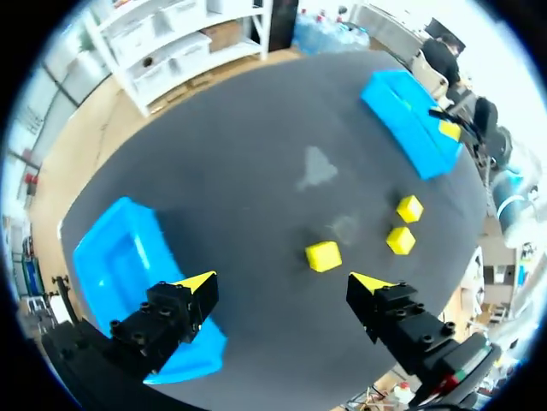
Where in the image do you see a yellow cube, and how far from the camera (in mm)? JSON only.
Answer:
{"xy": [323, 255], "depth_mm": 207}

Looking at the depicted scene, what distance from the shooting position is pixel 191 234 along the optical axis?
0.220 meters

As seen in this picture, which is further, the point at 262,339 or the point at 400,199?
the point at 400,199

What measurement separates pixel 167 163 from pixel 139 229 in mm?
121

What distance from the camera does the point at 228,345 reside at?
19.6 cm

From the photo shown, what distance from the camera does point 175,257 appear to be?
8.31 inches

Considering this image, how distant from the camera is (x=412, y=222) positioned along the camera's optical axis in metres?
0.263

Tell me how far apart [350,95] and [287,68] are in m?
0.145

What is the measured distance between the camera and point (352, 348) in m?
0.214

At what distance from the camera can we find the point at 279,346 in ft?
0.672

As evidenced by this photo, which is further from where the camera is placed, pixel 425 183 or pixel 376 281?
pixel 425 183

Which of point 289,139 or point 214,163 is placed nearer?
point 214,163

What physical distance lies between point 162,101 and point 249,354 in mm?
1605

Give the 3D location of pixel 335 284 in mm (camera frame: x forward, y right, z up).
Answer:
(231, 76, -106)

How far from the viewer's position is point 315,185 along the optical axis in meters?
0.254

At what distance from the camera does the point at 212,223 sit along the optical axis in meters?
0.227

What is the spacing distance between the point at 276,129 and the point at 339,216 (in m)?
0.163

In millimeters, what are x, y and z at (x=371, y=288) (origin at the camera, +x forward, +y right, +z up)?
(86, 51, -45)
